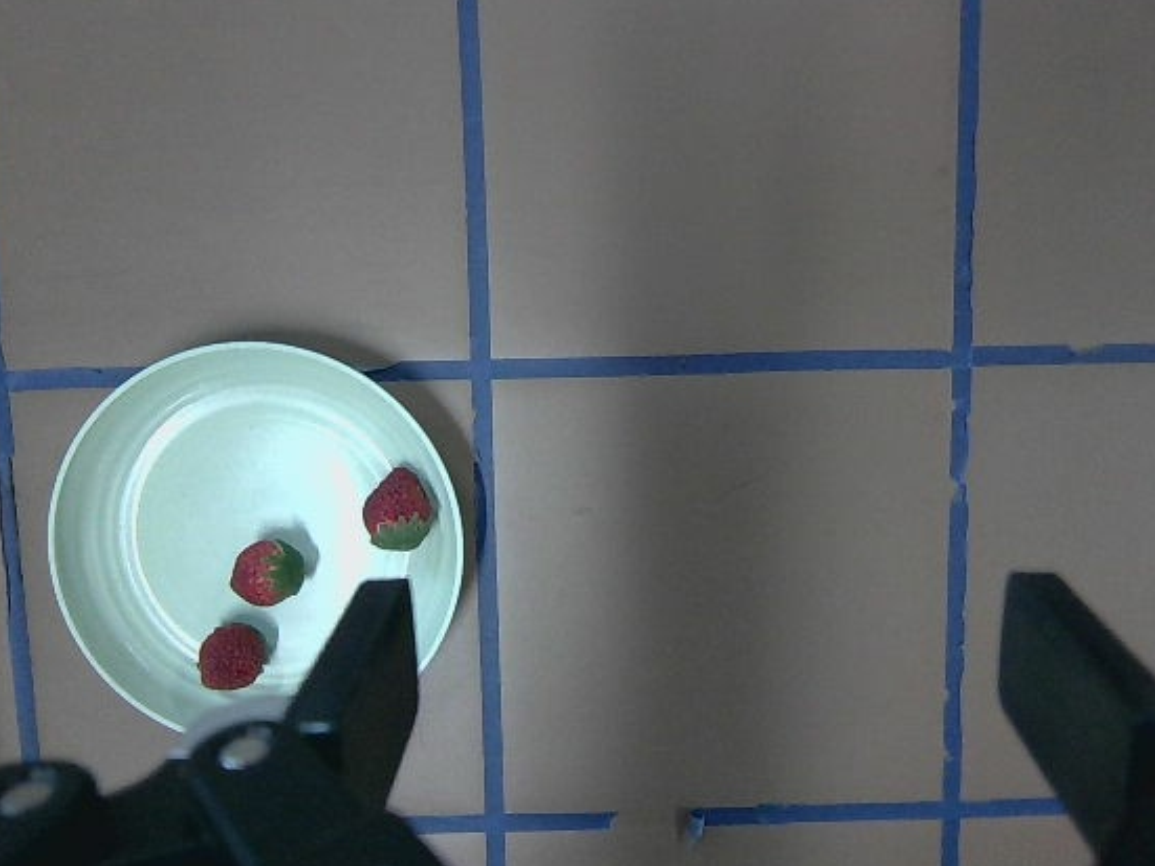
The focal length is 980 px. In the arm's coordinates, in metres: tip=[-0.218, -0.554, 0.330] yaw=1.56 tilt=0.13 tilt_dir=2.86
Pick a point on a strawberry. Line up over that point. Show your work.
Strawberry: at (399, 508)
Where the gripper would land: (650, 396)
Error right in the picture ~ -0.117 m
Error up in the picture ~ -0.047 m
Picture right, in the arm's axes = (cos(yaw), sin(yaw)) = (cos(1.56), sin(1.56)) = (0.011, 1.000)
Picture up, in the arm's axes = (-sin(yaw), cos(yaw)) = (-1.000, 0.011)
Move = error right * picture right + error up * picture up = -0.117 * (0.011, 1.000) + (-0.047) * (-1.000, 0.011) = (0.046, -0.118) m
Goal = tip + move = (-0.218, -0.554) + (0.046, -0.118) = (-0.172, -0.672) m
Distance to move = sqrt(0.046**2 + (-0.118)**2) = 0.127 m
Already lined up (within 0.02 m)? 0.127 >= 0.02, so no
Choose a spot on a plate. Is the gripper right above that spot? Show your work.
Plate: at (137, 500)
Where the gripper would land: (650, 396)
Error right in the picture ~ -0.251 m
Error up in the picture ~ -0.047 m
Picture right, in the arm's axes = (cos(yaw), sin(yaw)) = (cos(1.56), sin(1.56)) = (0.011, 1.000)
Picture up, in the arm's axes = (-sin(yaw), cos(yaw)) = (-1.000, 0.011)
Move = error right * picture right + error up * picture up = -0.251 * (0.011, 1.000) + (-0.047) * (-1.000, 0.011) = (0.044, -0.252) m
Goal = tip + move = (-0.218, -0.554) + (0.044, -0.252) = (-0.174, -0.806) m
Distance to move = sqrt(0.044**2 + (-0.252)**2) = 0.256 m
Lined up (within 0.02 m)? 0.256 >= 0.02, so no
